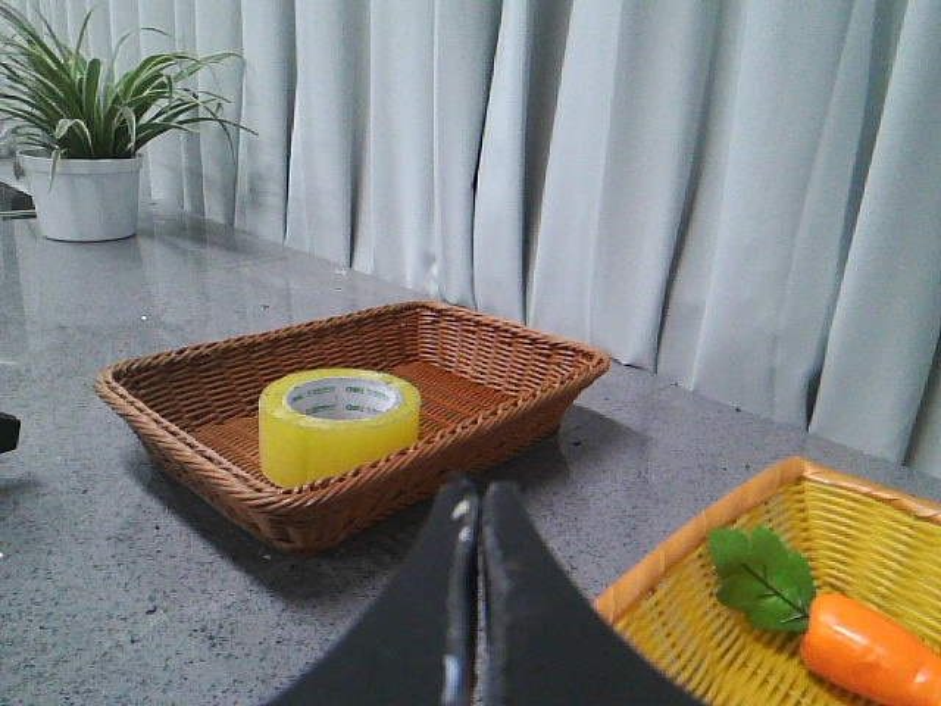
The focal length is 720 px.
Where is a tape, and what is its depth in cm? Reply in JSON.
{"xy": [341, 405], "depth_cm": 53.3}
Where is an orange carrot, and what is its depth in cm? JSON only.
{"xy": [860, 650], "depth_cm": 33.8}
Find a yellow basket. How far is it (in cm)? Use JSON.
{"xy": [868, 537], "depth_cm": 42.1}
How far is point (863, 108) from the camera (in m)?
0.576
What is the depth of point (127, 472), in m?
0.510
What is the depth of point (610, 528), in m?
0.485
